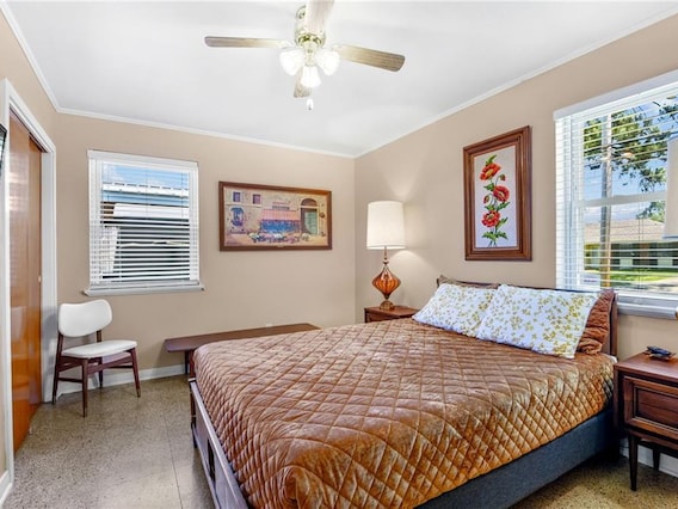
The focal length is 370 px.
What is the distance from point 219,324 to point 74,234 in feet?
5.20

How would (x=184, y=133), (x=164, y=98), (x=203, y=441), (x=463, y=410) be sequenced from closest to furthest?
(x=463, y=410) < (x=203, y=441) < (x=164, y=98) < (x=184, y=133)

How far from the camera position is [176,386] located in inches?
137

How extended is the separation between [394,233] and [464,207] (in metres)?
0.77

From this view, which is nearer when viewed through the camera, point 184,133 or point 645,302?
point 645,302

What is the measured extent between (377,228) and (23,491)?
318 centimetres

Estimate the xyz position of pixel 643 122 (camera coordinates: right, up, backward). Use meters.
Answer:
(1.88, 0.81, -2.24)

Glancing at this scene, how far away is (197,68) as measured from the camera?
264cm

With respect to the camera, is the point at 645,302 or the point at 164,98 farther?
the point at 164,98

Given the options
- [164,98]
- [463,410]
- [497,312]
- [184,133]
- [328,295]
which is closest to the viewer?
[463,410]

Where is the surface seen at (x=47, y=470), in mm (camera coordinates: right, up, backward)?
(-1677, -1237, -2125)

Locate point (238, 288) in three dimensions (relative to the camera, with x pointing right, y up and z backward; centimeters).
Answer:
(-113, -38, -413)

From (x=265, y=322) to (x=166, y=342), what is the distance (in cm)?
106

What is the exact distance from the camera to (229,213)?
4.06 meters

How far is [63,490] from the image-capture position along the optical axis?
1947 millimetres

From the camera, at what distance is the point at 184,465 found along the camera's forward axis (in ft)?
7.11

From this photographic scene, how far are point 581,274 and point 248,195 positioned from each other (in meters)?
3.28

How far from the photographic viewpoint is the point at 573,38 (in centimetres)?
230

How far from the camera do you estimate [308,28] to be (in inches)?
70.0

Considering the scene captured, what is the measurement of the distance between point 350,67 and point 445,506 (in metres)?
2.64

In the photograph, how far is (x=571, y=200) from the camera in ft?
8.46

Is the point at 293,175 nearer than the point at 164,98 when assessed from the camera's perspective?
No

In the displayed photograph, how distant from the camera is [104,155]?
11.4 feet
